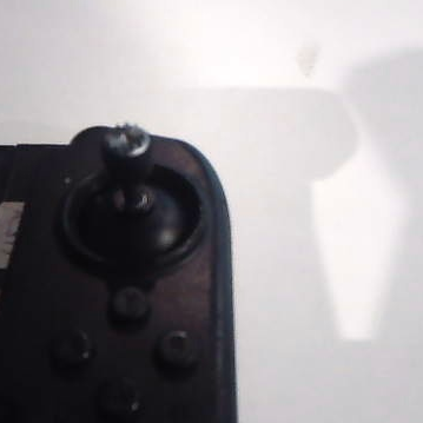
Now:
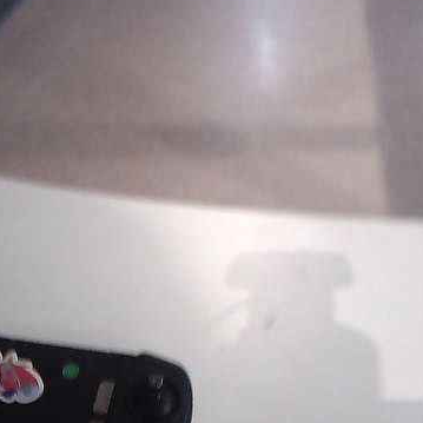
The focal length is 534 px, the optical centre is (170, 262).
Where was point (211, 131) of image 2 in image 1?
out of view
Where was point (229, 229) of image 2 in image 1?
out of view
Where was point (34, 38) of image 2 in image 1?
out of view
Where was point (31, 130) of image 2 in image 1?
out of view
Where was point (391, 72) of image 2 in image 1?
out of view
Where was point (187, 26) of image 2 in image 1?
out of view
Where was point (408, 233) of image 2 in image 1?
out of view
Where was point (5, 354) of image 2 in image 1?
out of view
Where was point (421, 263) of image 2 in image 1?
out of view
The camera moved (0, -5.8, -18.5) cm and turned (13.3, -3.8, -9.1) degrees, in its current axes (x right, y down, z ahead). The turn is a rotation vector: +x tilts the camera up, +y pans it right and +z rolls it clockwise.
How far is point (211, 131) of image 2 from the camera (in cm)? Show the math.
Match in image 1: out of view, so can't triangulate
Depth ≈ 176.5 cm
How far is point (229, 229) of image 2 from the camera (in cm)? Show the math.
Match in image 1: out of view, so can't triangulate
Depth ≈ 43.8 cm
